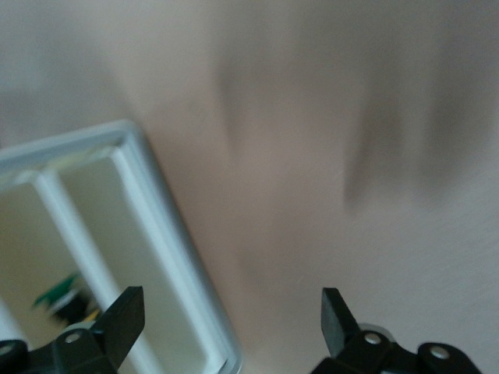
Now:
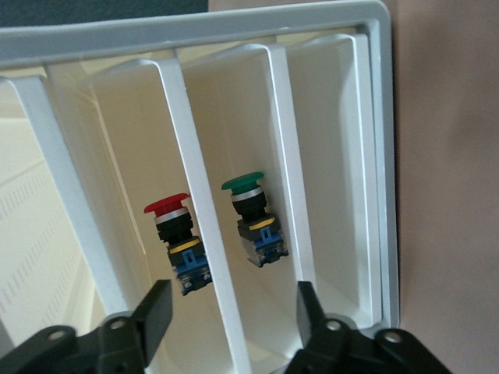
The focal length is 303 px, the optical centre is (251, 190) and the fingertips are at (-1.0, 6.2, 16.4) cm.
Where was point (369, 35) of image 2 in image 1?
[130, 143]
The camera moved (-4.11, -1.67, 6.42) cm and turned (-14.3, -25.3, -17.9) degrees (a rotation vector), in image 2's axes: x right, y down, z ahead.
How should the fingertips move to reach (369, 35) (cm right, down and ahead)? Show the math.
Match in image 1: (130, 143)
Lens distortion: small
With the camera's turn undone = (130, 143) rotated by (14.3, 25.3, 17.9) degrees = (297, 51)
Disparity in x = 297 - 369 = -72 px
Pixels from centre = 297 - 251 = 46 px
Depth = (focal length · move right - pixels from centre · move ahead) / disparity = (303 · (-4.11) - 46 · 6.42) / (-72) = (-1245.33 - 295.32) / (-72) = -1540.65 / (-72) = 21.4 cm
Right of the camera ≈ 8.4 cm
Down from the camera ≈ -11.1 cm
Offset = (right, down, depth) - fingertips = (8.4, -11.1, 21.4) - (-1.0, 6.2, 16.4) = (9.4, -17.3, 5.0) cm
If I closed now, would that point be between the fingertips? no
